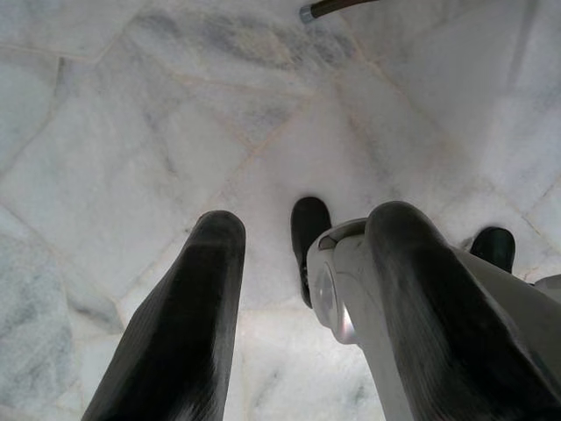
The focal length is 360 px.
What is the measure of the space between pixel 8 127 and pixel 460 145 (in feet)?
2.704

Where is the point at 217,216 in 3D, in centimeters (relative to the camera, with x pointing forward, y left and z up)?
(9.8, 1.8, -0.2)

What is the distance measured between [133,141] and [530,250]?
28.61 inches

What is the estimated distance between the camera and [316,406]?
2.138ft

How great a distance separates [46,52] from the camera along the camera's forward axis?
0.643 metres

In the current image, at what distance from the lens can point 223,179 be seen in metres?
0.627

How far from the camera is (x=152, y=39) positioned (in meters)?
0.629

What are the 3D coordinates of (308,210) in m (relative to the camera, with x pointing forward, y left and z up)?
(0.615, -0.044, -0.001)

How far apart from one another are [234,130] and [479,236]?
0.463m

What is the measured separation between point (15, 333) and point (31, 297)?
7.7 centimetres

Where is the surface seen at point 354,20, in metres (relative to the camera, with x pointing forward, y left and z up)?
(0.617, -0.123, 0.327)

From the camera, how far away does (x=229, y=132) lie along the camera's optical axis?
2.056 feet

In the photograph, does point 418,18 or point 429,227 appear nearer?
point 429,227

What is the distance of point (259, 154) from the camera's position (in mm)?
623

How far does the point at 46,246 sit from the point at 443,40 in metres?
0.802

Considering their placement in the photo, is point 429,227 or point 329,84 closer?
point 429,227

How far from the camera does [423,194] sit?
2.012ft

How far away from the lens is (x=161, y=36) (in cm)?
62.8

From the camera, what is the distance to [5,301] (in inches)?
26.18

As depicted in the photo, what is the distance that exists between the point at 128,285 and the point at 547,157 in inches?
30.94
